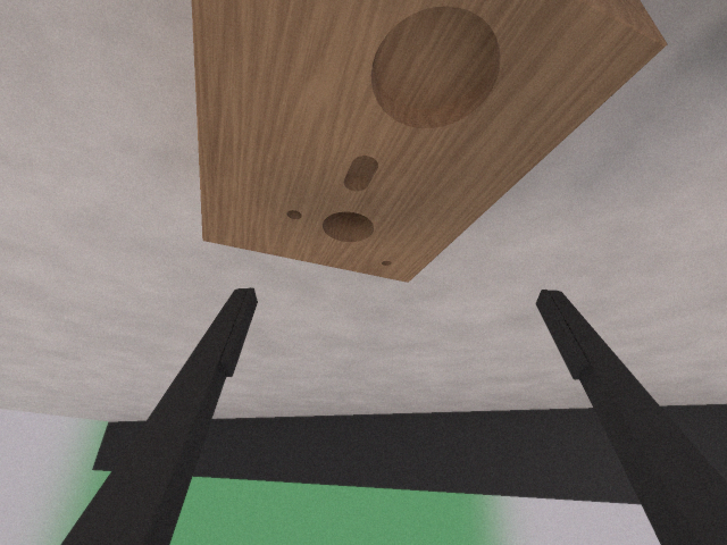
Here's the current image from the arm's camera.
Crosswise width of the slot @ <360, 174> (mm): 10
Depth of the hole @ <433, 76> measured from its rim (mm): 10
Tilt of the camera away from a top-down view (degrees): 62
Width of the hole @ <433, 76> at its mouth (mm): 36
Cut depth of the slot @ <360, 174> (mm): 8
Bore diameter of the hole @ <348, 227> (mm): 24
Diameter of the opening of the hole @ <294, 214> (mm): 7
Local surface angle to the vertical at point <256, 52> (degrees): 90
